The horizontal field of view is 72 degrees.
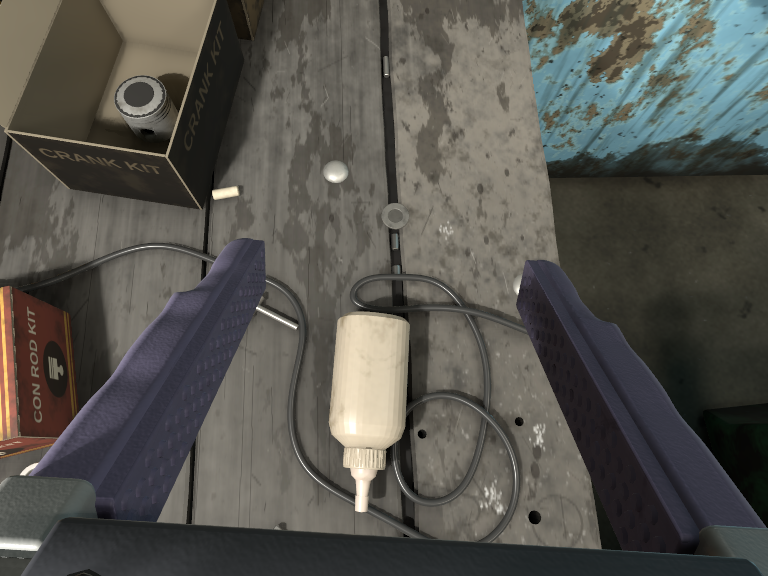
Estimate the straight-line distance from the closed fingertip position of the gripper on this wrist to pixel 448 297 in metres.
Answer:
0.324

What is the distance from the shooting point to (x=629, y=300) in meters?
1.342

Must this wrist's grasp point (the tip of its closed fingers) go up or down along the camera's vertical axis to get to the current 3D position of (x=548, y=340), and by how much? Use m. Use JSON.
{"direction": "down", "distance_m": 0.018}

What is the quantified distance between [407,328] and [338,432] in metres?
0.100

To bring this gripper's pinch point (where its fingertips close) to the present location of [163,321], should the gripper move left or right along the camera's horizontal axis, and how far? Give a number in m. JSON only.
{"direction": "left", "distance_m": 0.052}

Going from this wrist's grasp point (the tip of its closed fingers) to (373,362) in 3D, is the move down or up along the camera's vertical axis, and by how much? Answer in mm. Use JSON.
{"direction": "down", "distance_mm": 63}

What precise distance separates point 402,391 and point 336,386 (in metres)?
0.053

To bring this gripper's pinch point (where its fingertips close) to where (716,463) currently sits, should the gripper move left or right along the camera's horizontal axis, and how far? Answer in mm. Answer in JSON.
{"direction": "right", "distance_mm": 54}

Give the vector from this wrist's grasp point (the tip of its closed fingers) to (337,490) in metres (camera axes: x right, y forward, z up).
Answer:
(-0.041, 0.261, -0.169)

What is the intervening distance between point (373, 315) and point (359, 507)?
0.148m

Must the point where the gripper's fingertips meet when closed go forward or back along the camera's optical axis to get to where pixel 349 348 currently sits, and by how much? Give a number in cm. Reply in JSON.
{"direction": "forward", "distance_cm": 25.1}

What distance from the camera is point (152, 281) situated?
48.0 cm

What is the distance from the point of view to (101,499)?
7.5 centimetres

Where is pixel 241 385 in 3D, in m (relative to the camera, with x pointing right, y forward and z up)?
(-0.123, 0.456, -0.084)

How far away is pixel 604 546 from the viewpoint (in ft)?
3.840

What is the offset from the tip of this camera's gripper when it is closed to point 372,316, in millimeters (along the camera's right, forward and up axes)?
(-12, 257, -28)

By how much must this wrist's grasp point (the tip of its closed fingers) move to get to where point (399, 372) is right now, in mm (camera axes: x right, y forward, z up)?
(9, 253, -72)

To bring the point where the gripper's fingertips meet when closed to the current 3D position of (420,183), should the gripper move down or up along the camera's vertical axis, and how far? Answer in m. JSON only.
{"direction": "up", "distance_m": 0.098}

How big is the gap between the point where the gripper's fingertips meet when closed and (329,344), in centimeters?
31.1

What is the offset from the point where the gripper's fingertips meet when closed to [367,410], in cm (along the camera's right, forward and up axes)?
(-1.6, 23.5, -9.8)
